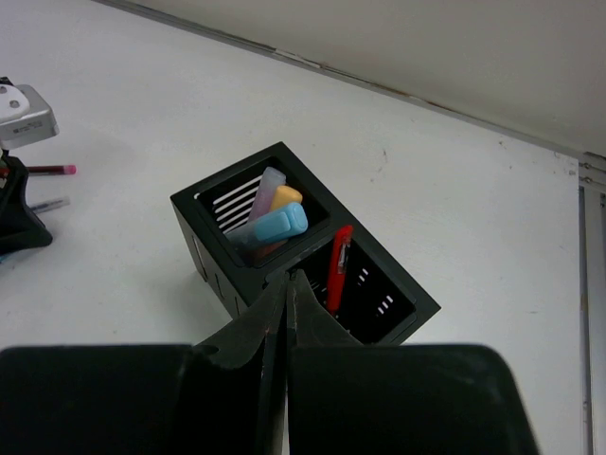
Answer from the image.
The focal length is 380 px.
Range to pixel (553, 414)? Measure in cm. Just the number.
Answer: 34.9
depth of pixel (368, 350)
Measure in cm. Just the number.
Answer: 3.3
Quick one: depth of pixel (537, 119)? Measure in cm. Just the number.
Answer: 55.0
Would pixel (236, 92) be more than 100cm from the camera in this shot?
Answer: no
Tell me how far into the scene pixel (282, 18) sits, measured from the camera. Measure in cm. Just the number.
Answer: 57.4
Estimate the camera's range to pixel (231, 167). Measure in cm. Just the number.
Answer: 30.4
